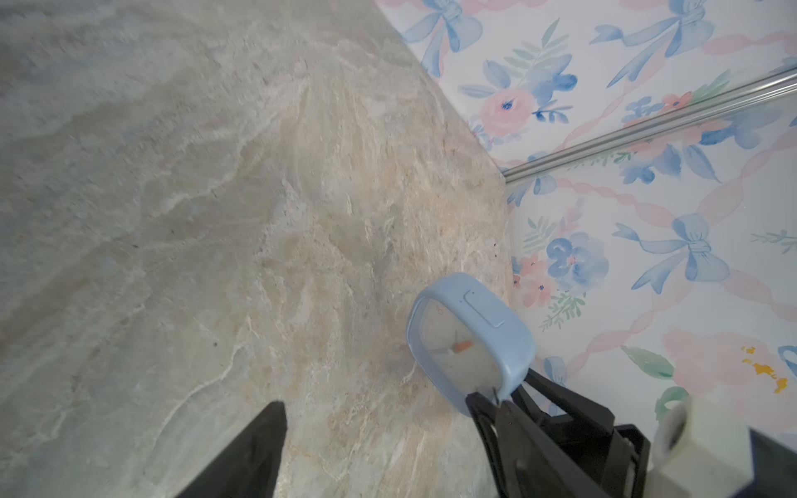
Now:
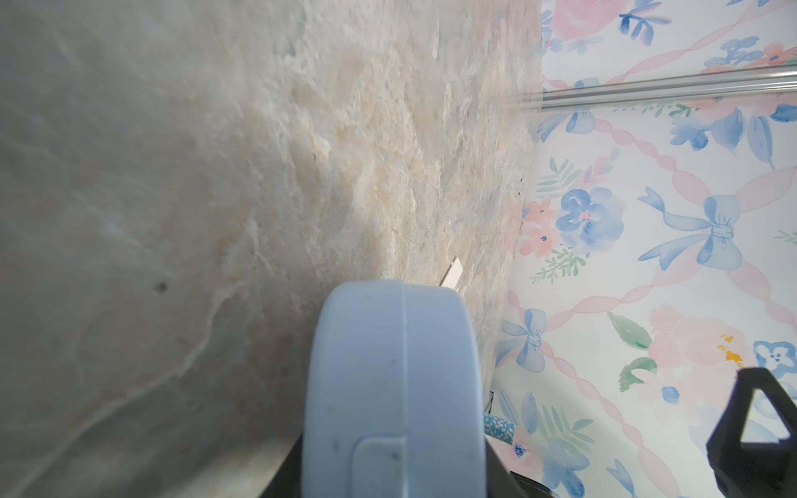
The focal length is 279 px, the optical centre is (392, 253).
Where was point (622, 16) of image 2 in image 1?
[534, 113]
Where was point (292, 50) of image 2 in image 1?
[261, 249]
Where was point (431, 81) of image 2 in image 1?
[349, 224]
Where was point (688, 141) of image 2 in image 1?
[637, 178]
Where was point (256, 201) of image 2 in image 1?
[249, 309]
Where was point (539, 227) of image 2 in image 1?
[534, 278]
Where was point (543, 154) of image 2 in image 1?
[520, 217]
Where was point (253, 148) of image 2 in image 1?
[247, 289]
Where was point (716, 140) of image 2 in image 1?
[661, 172]
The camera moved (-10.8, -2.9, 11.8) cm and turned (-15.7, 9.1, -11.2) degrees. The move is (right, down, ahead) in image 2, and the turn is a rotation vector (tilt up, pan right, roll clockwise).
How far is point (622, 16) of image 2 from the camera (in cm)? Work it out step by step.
Match in image 1: (534, 113)
Lens distortion: small, but non-square pixels can throw off triangulation
Depth by eye ≈ 51.7 cm
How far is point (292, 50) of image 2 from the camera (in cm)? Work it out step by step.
Match in image 1: (261, 249)
Lens distortion: small, but non-square pixels can throw off triangulation
Depth by eye ≈ 9.0 cm
